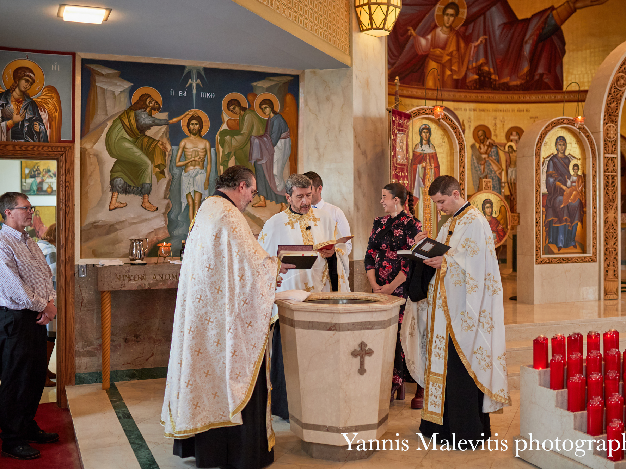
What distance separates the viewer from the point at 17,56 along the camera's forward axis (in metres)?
5.63

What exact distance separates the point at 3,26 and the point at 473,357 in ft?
14.8

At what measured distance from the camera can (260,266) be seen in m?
3.51

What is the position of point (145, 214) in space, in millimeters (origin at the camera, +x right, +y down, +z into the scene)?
(-1725, -201, 6142)

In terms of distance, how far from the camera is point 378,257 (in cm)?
503

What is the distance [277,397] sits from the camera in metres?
4.67

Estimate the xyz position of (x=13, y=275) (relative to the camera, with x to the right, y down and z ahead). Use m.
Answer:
(-2.09, 0.29, 4.17)

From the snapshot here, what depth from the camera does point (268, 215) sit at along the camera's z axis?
6.61 m

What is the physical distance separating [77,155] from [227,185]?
2.89 m

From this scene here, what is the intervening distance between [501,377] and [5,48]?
5170mm

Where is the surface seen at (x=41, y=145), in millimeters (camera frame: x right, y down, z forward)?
(-2566, -844, 5650)

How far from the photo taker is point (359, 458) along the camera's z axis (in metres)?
3.75

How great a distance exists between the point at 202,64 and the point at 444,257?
11.9ft

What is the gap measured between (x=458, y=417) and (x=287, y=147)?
369cm

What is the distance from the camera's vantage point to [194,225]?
3547 mm

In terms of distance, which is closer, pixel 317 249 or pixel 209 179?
pixel 317 249

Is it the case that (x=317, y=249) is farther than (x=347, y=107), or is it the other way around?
(x=347, y=107)

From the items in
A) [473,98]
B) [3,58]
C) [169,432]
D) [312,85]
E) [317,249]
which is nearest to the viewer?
[169,432]

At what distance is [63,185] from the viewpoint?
5771mm

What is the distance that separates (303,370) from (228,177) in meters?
1.26

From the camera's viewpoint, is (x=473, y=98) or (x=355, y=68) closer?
(x=355, y=68)

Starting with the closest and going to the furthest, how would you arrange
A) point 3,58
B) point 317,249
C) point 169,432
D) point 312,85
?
point 169,432, point 317,249, point 3,58, point 312,85

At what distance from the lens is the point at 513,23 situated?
44.2 ft
